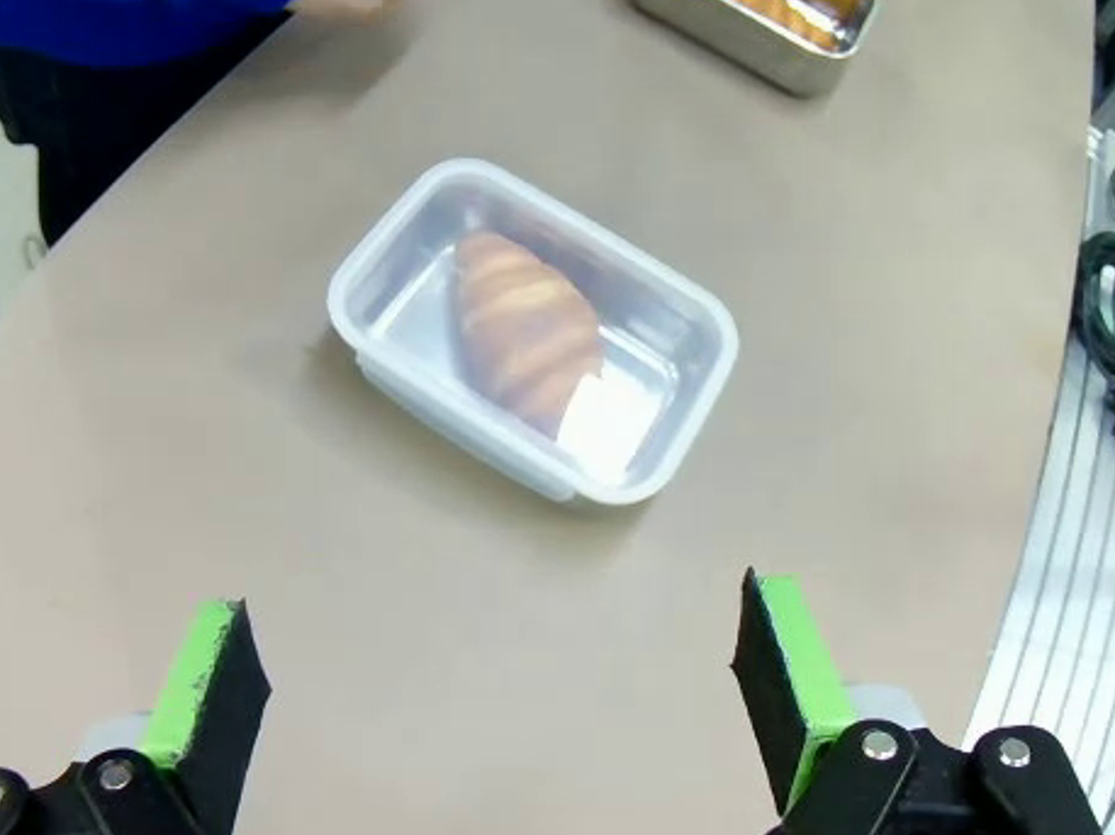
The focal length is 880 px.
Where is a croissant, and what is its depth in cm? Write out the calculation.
Pixel: (524, 324)
Edge pixels: (459, 287), (583, 377)
Span in pixels = sqrt((583 - 459)**2 + (377 - 287)**2) = 153 px
Actual span ~ 8.3 cm
Depth = focal length * actual span / span in pixels = 880 * 8.3 / 153 = 47.7 cm
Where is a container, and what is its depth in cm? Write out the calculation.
Pixel: (665, 339)
Edge pixels: (367, 236), (695, 437)
Span in pixels = sqrt((695 - 367)**2 + (437 - 236)**2) = 385 px
Actual span ~ 19.5 cm
Depth = focal length * actual span / span in pixels = 880 * 19.5 / 385 = 44.6 cm
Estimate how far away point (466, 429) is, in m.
0.43
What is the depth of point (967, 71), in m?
0.67
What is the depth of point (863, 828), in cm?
7.9
